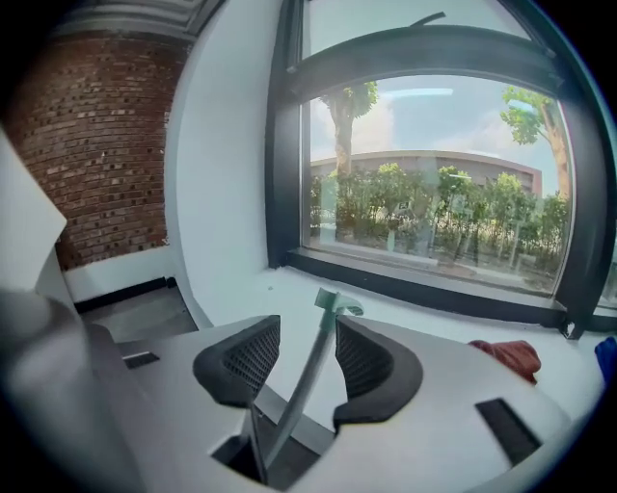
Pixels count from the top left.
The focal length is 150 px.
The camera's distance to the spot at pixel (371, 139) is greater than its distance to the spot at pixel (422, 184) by 4.6 centimetres.
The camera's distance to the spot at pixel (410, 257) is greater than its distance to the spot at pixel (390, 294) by 5.5 centimetres.
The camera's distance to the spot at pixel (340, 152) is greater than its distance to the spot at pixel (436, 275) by 12.6 centimetres.
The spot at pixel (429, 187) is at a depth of 28.5 centimetres.
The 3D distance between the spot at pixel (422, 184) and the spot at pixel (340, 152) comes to 25.3 centimetres.
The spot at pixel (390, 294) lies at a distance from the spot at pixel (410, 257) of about 13.1 centimetres.
